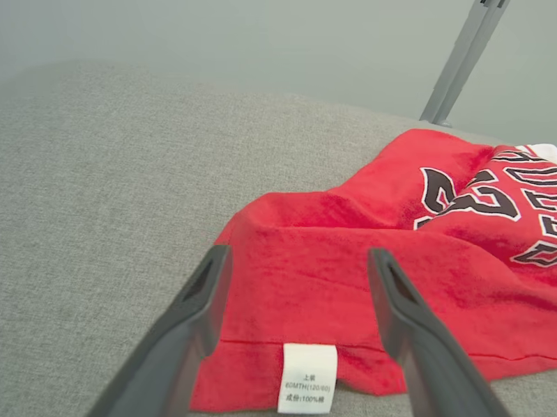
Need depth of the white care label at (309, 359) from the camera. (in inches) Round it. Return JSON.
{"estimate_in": 6}
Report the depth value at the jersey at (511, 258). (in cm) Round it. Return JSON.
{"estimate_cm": 22}
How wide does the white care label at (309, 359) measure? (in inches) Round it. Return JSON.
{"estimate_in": 1}
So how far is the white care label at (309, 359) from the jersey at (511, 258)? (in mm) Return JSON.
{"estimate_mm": 157}
